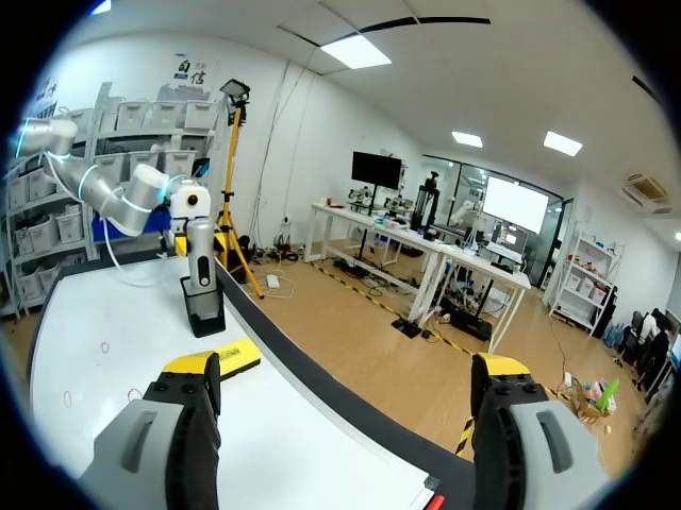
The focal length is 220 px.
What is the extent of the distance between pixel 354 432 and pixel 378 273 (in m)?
2.24

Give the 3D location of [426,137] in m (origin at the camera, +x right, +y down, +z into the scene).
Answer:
(1.902, -2.915, 4.526)

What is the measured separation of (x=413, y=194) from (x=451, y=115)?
2.71 metres

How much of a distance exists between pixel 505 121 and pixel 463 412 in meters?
3.83

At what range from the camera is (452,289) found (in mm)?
2610

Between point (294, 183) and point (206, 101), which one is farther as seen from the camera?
point (294, 183)

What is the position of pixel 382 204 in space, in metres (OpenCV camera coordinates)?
(0.637, -0.972, 3.813)

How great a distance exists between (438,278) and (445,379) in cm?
83.1

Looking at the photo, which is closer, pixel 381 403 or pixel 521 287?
pixel 381 403

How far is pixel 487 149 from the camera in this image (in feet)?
12.44

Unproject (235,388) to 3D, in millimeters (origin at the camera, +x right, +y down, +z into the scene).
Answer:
(-170, 198, 274)

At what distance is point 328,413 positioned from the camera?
0.899 ft

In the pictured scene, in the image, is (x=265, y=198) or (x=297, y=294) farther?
(x=265, y=198)

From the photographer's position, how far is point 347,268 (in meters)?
2.85

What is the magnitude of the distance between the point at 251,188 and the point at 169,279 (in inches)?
91.33

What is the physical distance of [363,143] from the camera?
143.28 inches

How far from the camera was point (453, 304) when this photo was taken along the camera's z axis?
2.35m

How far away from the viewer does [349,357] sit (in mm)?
1433

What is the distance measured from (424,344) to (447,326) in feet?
1.52

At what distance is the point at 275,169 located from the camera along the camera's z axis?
2.64 metres

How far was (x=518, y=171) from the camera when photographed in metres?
4.12

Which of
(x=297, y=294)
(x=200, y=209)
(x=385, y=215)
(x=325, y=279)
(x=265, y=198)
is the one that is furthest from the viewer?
(x=265, y=198)

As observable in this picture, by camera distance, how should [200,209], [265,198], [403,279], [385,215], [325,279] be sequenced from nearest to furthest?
[200,209] < [385,215] < [325,279] < [265,198] < [403,279]
